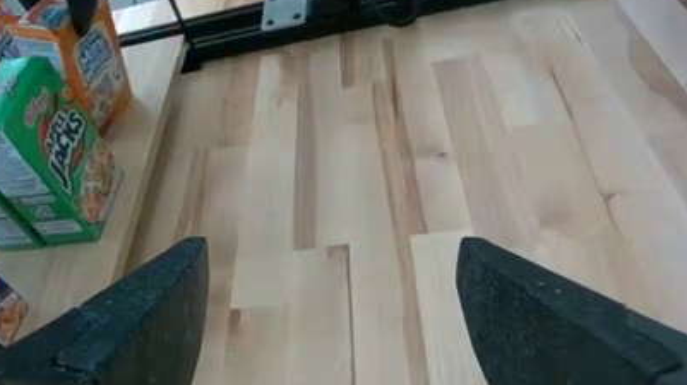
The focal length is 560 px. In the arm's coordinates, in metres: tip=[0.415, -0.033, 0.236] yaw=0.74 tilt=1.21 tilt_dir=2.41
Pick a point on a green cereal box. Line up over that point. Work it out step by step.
Green cereal box: pixel (26, 136)
Where the gripper would land: below the picture
Error right in the picture ≈ -0.203 m
Error up in the picture ≈ 0.207 m
Picture right, in the arm's axes = (cos(yaw), sin(yaw)) = (cos(0.74), sin(0.74)) = (0.738, 0.674)
Picture up, in the arm's axes = (-sin(yaw), cos(yaw)) = (-0.674, 0.738)
Move = error right × picture right + error up × picture up = -0.203 × (0.738, 0.674) + 0.207 × (-0.674, 0.738) = (-0.289, 0.016) m
Target = tip + move = (0.415, -0.033) + (-0.289, 0.016) = (0.126, -0.017) m
Distance to move = √((-0.289)² + 0.016²) = 0.289 m
Lined up before moving (within 0.02 m)? 0.289 ≥ 0.02, so no
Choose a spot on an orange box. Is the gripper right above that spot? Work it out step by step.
Orange box: pixel (86, 59)
Where the gripper would land: below the picture
Error right in the picture ≈ -0.208 m
Error up in the picture ≈ 0.332 m
Picture right, in the arm's axes = (cos(yaw), sin(yaw)) = (cos(0.74), sin(0.74)) = (0.738, 0.674)
Picture up, in the arm's axes = (-sin(yaw), cos(yaw)) = (-0.674, 0.738)
Move = error right × picture right + error up × picture up = -0.208 × (0.738, 0.674) + 0.332 × (-0.674, 0.738) = (-0.377, 0.105) m
Target = tip + move = (0.415, -0.033) + (-0.377, 0.105) = (0.038, 0.072) m
Distance to move = √((-0.377)² + 0.105²) = 0.391 m
Lined up (within 0.02 m)? 0.391 ≥ 0.02, so no
